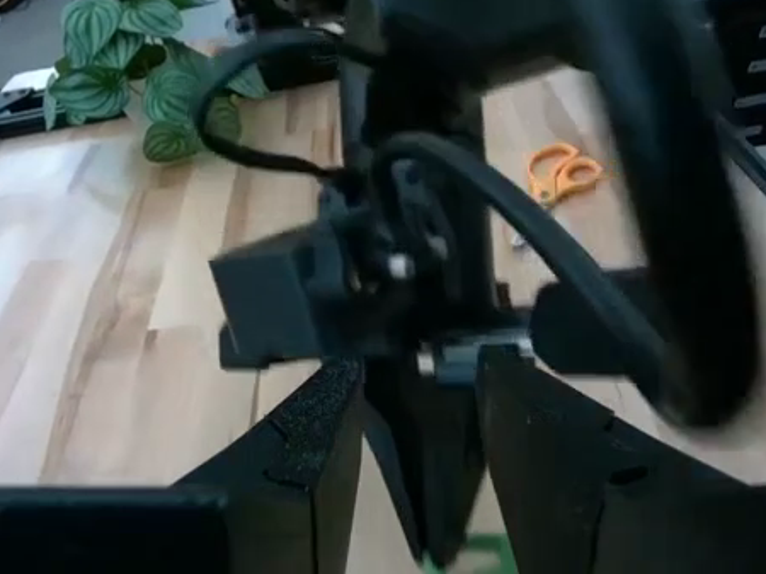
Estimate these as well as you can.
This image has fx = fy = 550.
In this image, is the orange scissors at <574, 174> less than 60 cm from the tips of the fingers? yes
